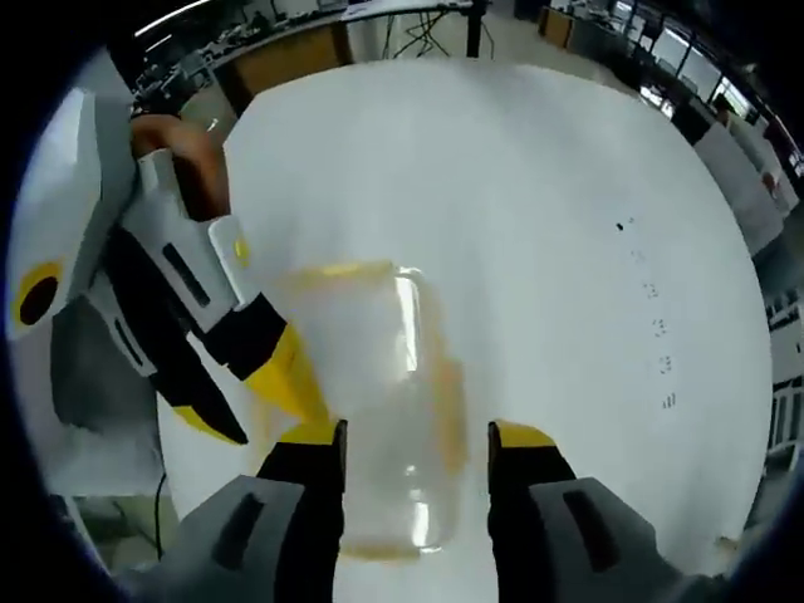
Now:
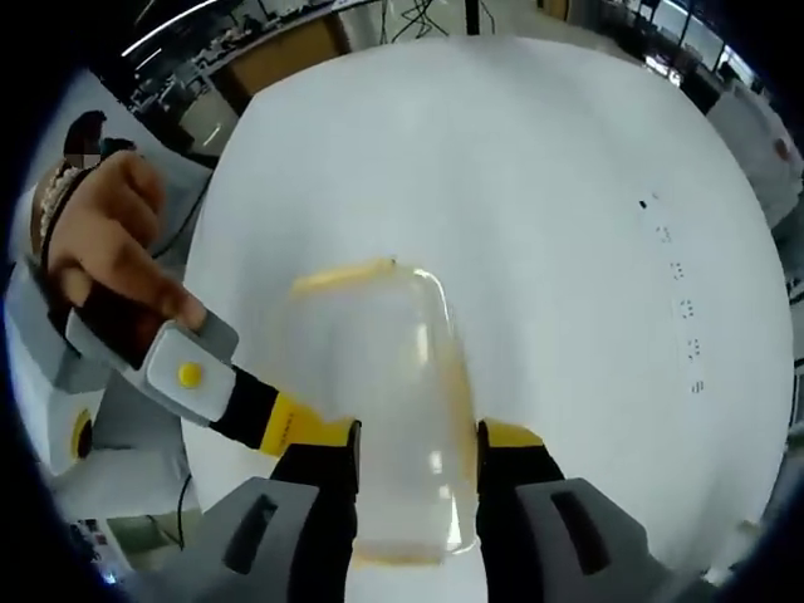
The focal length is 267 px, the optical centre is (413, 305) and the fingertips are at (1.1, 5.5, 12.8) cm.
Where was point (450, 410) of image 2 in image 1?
[436, 410]
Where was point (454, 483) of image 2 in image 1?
[438, 482]
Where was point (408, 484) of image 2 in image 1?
[394, 483]
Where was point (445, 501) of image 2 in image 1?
[428, 501]
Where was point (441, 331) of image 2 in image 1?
[431, 331]
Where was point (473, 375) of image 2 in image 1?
[459, 376]
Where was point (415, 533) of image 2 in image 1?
[399, 531]
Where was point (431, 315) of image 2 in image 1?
[421, 317]
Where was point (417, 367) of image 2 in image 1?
[405, 366]
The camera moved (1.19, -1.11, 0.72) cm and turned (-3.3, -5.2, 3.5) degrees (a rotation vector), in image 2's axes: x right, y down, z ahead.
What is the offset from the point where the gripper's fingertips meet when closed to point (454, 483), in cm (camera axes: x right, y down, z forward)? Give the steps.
Same point in image 1: (438, 482)
Lens distortion: large, but it has little effect on this depth
Without the rotation = (438, 482) rotated by (3.3, 5.2, -3.5) degrees = (472, 460)
Disparity in y = 460 − 483 = -23 px
Pixels from centre = 460 − 305 = 155 px
Depth = (focal length × move down − pixels from centre × move ahead) ÷ disparity = (267 × (-1.11) − 155 × 0.72) ÷ (-23) = (-296.37 − 111.6) ÷ (-23) = -407.97 ÷ (-23) = 17.7 cm
Right of the camera ≈ 3.3 cm
Down from the camera ≈ 14.1 cm
From the fingertips = (right, down, depth) − fingertips = (3.3, 14.1, 17.7) − (1.1, 5.5, 12.8) = (2.2, 8.6, 4.9) cm
Would the fingertips close on that exact spot? no
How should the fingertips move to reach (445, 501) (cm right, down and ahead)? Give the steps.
Same point in image 1: (428, 501)
Lens distortion: too large to triangulate
Estimated depth ≈ 16.6 cm
Right of the camera ≈ 2.5 cm
Down from the camera ≈ 15.3 cm
From the fingertips = (right, down, depth) − fingertips = (2.5, 15.3, 16.6) − (1.1, 5.5, 12.8) = (1.4, 9.8, 3.8) cm
Would the fingertips close on that exact spot? no
